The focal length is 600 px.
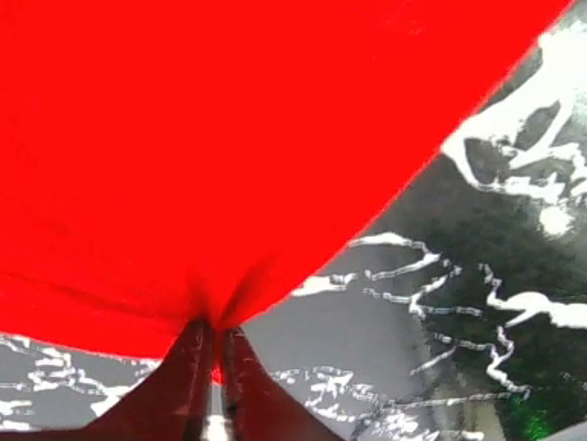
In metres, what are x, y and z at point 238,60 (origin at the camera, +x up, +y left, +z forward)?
(0.024, 0.009, 0.092)

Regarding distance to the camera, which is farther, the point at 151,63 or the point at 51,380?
the point at 51,380

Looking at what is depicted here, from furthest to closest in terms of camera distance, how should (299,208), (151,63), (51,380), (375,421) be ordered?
(375,421), (51,380), (299,208), (151,63)

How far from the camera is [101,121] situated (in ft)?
0.321

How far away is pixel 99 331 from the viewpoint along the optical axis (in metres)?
0.141

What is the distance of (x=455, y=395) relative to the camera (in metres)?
0.190

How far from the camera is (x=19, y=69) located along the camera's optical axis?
89 mm

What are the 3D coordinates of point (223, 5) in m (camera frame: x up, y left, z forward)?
(0.030, 0.010, 0.085)

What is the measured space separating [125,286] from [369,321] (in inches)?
2.46

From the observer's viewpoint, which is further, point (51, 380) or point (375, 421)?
point (375, 421)

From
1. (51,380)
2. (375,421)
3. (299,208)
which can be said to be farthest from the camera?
(375,421)

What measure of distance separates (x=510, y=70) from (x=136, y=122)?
2.41 inches

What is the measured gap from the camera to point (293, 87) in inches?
3.80

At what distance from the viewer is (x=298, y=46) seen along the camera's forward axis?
9.1 centimetres

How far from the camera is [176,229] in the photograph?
117 millimetres

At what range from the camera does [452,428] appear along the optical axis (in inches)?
8.29

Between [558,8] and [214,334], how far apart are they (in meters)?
0.094

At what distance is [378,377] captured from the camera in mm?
177

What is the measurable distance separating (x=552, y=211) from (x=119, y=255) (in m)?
0.090

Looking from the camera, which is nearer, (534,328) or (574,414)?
(534,328)

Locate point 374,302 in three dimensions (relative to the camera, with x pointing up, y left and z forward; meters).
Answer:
(-0.020, -0.019, 0.147)

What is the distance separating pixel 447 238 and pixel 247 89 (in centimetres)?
5.9
